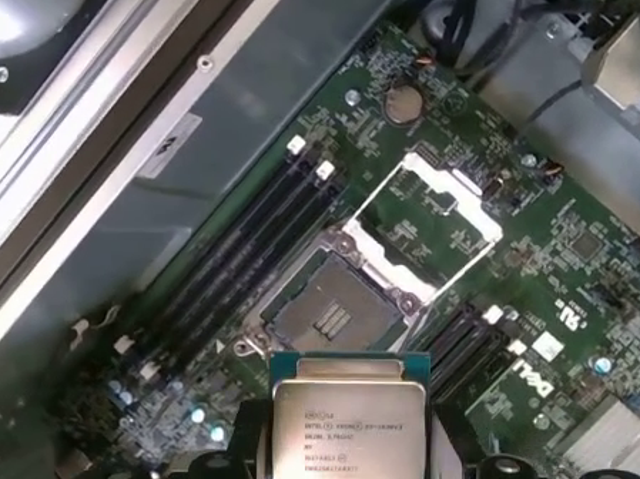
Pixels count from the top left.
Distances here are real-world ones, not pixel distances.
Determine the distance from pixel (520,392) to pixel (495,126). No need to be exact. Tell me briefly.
About 14 centimeters apart.

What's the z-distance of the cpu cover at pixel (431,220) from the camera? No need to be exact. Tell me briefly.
Roughly 31 centimeters from the viewpoint.

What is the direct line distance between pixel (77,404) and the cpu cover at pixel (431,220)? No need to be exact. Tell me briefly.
Straight line: 23 centimeters.

